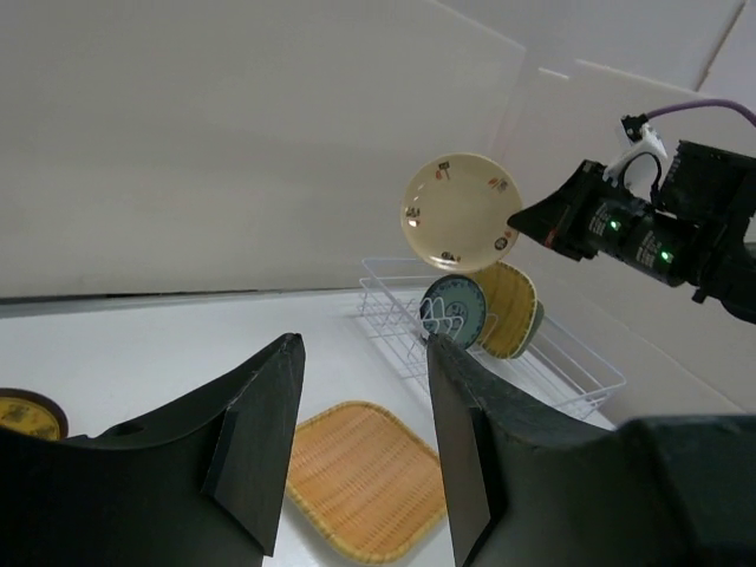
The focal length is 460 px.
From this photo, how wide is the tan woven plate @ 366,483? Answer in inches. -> About 7.7 inches.
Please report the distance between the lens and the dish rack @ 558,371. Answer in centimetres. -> Estimated at 93.7 centimetres.
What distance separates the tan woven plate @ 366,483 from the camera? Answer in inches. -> Approximately 21.7 inches.
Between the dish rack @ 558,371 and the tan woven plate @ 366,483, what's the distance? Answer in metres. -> That's roughly 0.544 metres.
